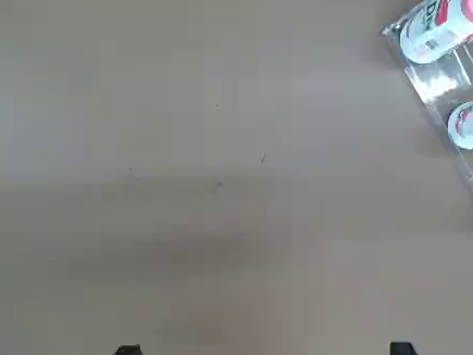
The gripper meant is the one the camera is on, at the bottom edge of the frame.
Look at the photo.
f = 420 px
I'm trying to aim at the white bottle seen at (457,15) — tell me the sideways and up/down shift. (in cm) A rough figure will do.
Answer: 17 cm to the right / 21 cm up
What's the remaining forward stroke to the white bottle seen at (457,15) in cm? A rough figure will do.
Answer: 29 cm
